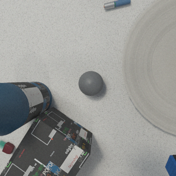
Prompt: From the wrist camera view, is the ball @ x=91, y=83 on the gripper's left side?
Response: no

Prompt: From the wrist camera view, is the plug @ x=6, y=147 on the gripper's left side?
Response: yes

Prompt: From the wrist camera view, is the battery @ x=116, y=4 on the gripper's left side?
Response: no

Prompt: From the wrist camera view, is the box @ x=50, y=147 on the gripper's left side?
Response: yes

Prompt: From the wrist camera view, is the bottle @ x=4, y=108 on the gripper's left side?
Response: yes

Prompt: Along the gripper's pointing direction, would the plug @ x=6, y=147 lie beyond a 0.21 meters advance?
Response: no

